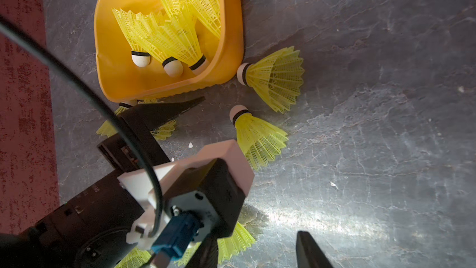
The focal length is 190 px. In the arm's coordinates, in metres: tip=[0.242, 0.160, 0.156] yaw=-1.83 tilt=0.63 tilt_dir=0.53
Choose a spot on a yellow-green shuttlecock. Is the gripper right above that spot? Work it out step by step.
Yellow-green shuttlecock: pixel (232, 244)
Where the gripper would land: (313, 178)
Gap right in the picture ~ -0.087 m
Gap up in the picture ~ -0.078 m
Picture right, in the arm's axes = (cos(yaw), sin(yaw)) = (cos(-1.83), sin(-1.83)) = (-0.256, -0.967)
Picture up, in the arm's axes = (-sin(yaw), cos(yaw)) = (0.967, -0.256)
Move = gap right * picture right + gap up * picture up = -0.087 * (-0.256, -0.967) + (-0.078) * (0.967, -0.256) = (-0.053, 0.104) m
New position = tip + move = (0.242, 0.160) + (-0.053, 0.104) = (0.189, 0.264) m
Distance to move = sqrt((-0.053)**2 + 0.104**2) = 0.117 m
Lined up (within 0.02 m)? 0.117 >= 0.02, so no
